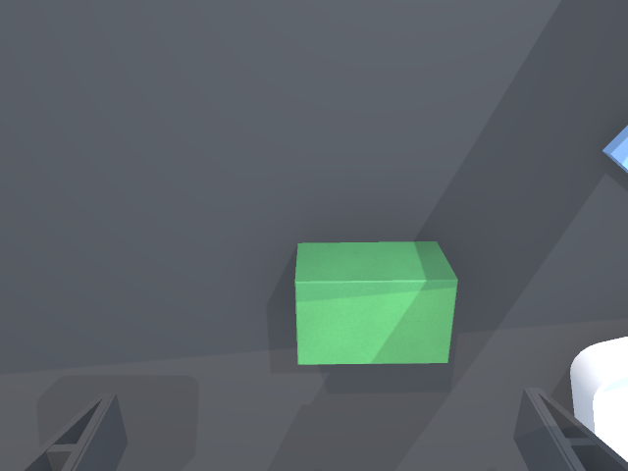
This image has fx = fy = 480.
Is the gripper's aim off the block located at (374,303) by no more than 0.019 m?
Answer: no
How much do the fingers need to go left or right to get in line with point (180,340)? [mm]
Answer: 68 mm left
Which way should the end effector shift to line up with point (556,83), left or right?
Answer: right
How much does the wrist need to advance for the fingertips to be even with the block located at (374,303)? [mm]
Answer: 82 mm
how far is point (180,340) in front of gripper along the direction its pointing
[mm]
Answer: 118 mm
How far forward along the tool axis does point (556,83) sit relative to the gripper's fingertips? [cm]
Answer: 11.9 cm
